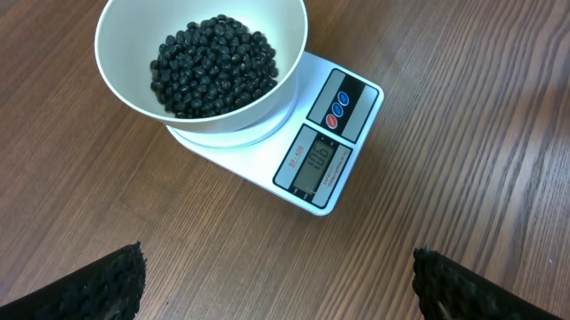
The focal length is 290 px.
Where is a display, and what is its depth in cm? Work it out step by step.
Position in the image: (321, 152)
Edge pixels: (302, 190), (325, 144)
Apparent span = √((325 - 302)² + (190 - 144)²) = 51 px
Actual span ≈ 5.1 cm
Depth = focal length × actual span / apparent span = 290 × 5.1 / 51 = 29.0 cm
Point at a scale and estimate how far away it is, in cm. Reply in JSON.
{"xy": [291, 152], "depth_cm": 27.9}
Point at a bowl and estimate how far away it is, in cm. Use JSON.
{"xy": [137, 21], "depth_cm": 25.8}
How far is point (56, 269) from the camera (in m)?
0.27
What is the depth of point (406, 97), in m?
0.32
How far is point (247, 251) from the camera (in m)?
0.27
